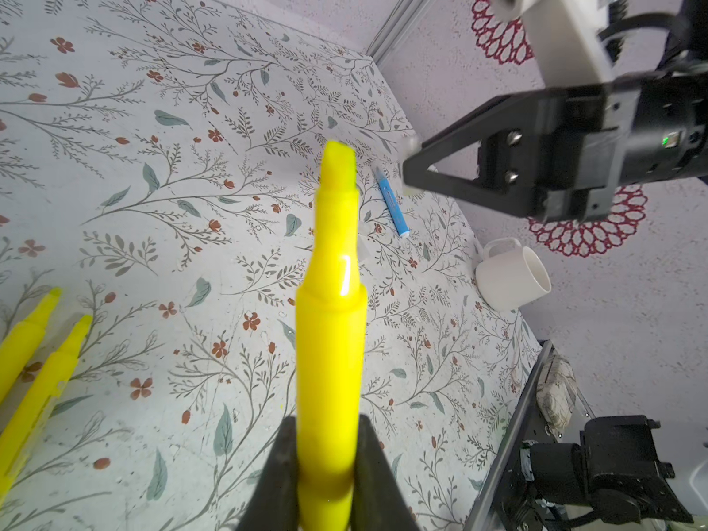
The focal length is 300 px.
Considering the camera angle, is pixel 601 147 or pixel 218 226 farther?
pixel 218 226

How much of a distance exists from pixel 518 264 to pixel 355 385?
52.7cm

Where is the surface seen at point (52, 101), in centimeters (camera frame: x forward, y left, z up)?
(21.6, 23.9, 12.2)

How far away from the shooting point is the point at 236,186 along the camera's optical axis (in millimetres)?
297

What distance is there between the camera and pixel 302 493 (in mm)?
70

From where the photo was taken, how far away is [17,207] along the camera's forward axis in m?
0.179

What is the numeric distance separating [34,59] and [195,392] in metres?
0.282

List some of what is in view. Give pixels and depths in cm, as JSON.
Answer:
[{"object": "blue pen", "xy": [391, 202], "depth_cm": 45.5}, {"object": "white mug", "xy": [511, 275], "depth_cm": 52.1}, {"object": "yellow pen", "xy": [328, 321], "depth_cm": 5.7}]

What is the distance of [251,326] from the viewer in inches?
9.81

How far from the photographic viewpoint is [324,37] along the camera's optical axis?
1.823 ft

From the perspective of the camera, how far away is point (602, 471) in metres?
0.343

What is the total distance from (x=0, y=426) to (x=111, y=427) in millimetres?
49

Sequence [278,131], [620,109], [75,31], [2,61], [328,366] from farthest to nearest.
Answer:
[278,131] → [75,31] → [2,61] → [620,109] → [328,366]

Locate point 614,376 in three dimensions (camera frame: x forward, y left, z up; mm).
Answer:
(620, -502, -202)

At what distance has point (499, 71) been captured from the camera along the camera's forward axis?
24.32 inches

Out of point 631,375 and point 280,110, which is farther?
point 631,375

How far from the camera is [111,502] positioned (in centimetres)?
15.8

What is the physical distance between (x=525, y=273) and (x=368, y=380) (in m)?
0.350
